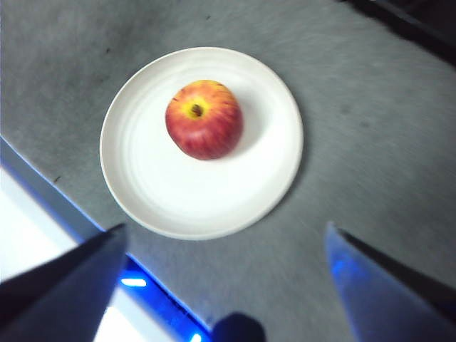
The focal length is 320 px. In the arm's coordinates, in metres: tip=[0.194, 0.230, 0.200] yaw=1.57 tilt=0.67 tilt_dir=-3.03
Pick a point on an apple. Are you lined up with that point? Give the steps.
Apple: pixel (204, 122)
Spot straight below the gripper: (248, 251)
Gap right in the picture ≈ -0.033 m
Gap up in the picture ≈ 0.102 m
Picture right, in the arm's axes = (cos(yaw), sin(yaw)) = (cos(1.57), sin(1.57)) = (0.001, 1.000)
Picture up, in the arm's axes = (-sin(yaw), cos(yaw)) = (-1.000, 0.001)
Move = gap right × picture right + gap up × picture up = -0.033 × (0.001, 1.000) + 0.102 × (-1.000, 0.001) = (-0.102, -0.033) m
Goal = tip + move = (0.194, 0.230) + (-0.102, -0.033) = (0.092, 0.197) m
Distance to move = √((-0.102)² + (-0.033)²) = 0.107 m
Lined up (within 0.02 m)? 0.107 ≥ 0.02, so no
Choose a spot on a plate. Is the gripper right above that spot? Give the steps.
Plate: pixel (181, 196)
Spot straight below the gripper: (248, 251)
Gap right in the picture ≈ -0.069 m
Gap up in the picture ≈ 0.055 m
Picture right, in the arm's axes = (cos(yaw), sin(yaw)) = (cos(1.57), sin(1.57)) = (0.001, 1.000)
Picture up, in the arm's axes = (-sin(yaw), cos(yaw)) = (-1.000, 0.001)
Move = gap right × picture right + gap up × picture up = -0.069 × (0.001, 1.000) + 0.055 × (-1.000, 0.001) = (-0.055, -0.069) m
Goal = tip + move = (0.194, 0.230) + (-0.055, -0.069) = (0.139, 0.161) m
Distance to move = √((-0.055)² + (-0.069)²) = 0.088 m
Lined up (within 0.02 m)? 0.088 ≥ 0.02, so no
